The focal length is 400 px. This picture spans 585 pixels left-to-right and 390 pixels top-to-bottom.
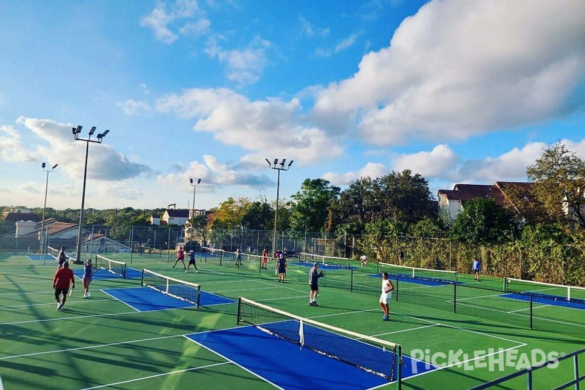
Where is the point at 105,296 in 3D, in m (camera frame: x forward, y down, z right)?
(17.89, 4.51, -8.30)

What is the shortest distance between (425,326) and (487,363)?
146 inches

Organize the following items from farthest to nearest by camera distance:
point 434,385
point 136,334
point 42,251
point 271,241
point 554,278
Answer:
1. point 271,241
2. point 42,251
3. point 554,278
4. point 136,334
5. point 434,385

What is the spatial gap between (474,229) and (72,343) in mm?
33193

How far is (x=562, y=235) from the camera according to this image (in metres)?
29.5

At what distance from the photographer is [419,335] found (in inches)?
507

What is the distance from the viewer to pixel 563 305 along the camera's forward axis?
19281 mm

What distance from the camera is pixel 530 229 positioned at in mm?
31750

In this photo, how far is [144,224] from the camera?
76250 millimetres

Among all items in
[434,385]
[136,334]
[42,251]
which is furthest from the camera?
[42,251]

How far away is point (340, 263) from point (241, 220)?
25.2 meters

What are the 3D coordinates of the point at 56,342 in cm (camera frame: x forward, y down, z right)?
(1099, 402, -644)

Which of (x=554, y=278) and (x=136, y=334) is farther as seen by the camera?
(x=554, y=278)

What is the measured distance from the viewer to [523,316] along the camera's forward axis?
644 inches

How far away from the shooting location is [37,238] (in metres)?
45.7

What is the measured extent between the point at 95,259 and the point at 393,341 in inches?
979

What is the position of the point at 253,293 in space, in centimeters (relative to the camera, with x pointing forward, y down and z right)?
(1994, 488, -192)

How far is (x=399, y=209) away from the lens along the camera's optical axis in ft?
176

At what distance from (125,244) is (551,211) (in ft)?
134

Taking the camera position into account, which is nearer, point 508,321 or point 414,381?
point 414,381

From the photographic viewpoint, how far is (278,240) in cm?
4881

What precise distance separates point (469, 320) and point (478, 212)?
23.2 m

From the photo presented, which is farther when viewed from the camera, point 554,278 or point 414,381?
point 554,278
